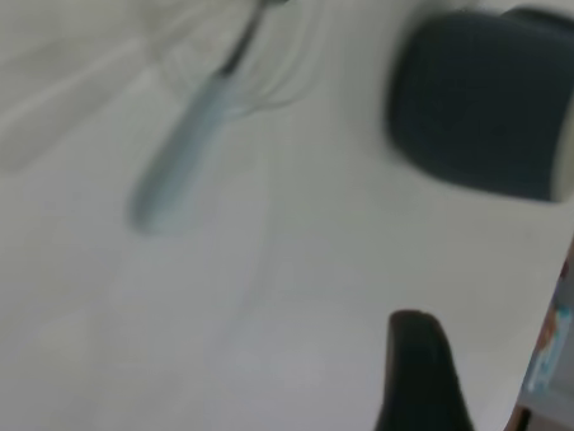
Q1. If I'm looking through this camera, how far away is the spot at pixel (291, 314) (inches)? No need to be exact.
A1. 15 inches

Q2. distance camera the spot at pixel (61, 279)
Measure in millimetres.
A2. 252 millimetres

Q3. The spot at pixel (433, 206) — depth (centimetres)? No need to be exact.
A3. 50 centimetres

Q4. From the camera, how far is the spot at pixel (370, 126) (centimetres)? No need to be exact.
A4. 39 centimetres

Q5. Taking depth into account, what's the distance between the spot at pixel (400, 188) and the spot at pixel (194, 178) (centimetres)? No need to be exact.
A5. 19 centimetres

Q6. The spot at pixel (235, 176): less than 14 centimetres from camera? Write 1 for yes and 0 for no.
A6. 0

